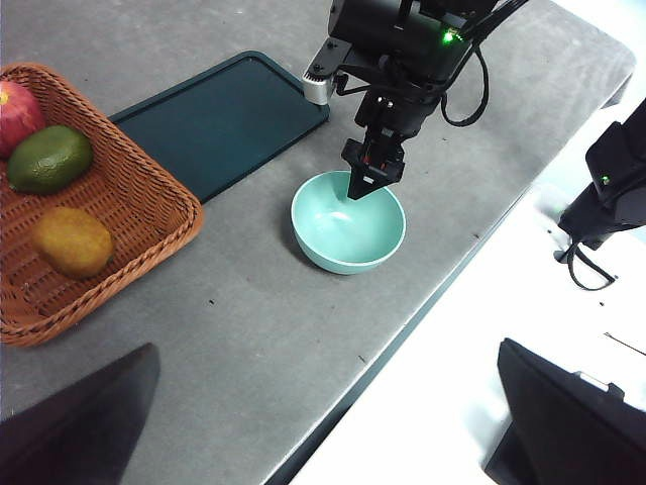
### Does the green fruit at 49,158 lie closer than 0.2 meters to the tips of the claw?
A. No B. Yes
A. No

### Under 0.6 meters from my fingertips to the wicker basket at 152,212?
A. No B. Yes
B. Yes

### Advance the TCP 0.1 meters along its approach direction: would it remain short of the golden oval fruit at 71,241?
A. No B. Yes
B. Yes

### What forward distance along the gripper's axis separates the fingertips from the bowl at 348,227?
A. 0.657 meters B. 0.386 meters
B. 0.386 meters

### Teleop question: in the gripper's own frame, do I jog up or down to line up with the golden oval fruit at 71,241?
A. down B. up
A. down

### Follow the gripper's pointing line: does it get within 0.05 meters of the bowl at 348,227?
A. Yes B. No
B. No

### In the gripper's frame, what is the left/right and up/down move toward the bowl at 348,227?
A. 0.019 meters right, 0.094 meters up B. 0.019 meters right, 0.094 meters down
B. 0.019 meters right, 0.094 meters down

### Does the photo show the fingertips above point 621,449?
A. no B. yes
B. yes

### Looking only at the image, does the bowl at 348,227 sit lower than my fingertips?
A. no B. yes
A. no

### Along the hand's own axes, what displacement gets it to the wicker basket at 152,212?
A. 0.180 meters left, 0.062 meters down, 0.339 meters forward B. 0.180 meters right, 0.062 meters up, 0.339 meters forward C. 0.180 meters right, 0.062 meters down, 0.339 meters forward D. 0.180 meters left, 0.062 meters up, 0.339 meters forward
A. 0.180 meters left, 0.062 meters down, 0.339 meters forward

